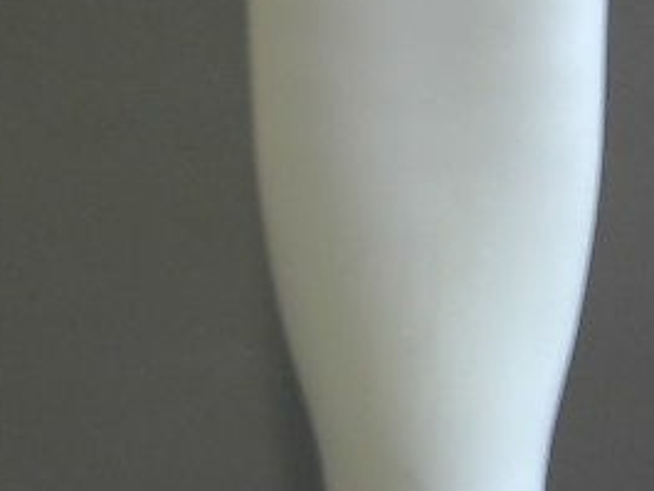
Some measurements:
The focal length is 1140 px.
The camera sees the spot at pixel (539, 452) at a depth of 132 millimetres.
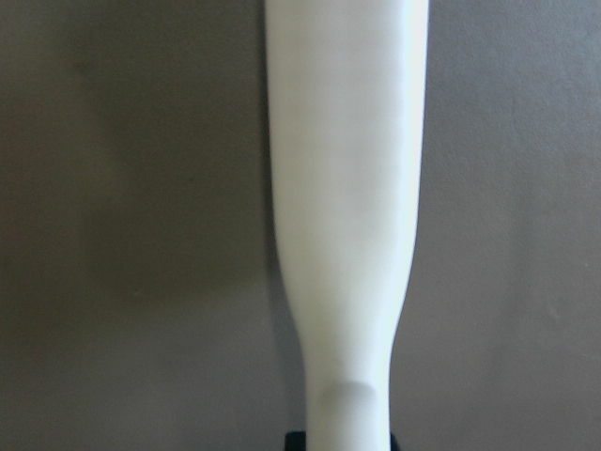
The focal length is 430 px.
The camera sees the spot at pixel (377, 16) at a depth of 132 millimetres.
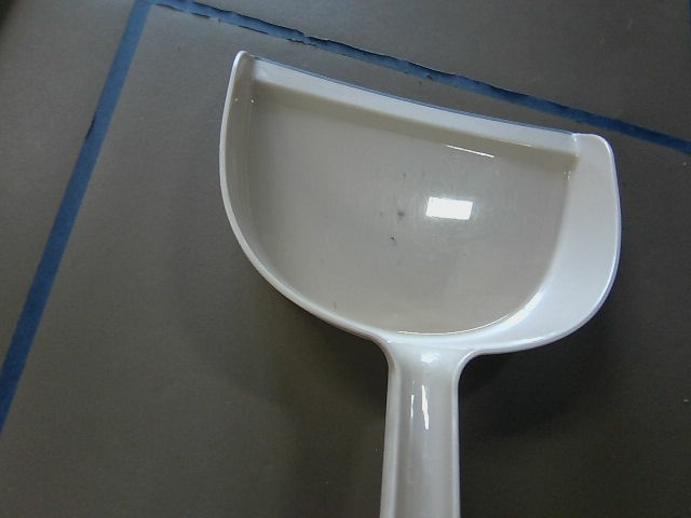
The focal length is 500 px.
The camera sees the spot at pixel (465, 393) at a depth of 298 millimetres.
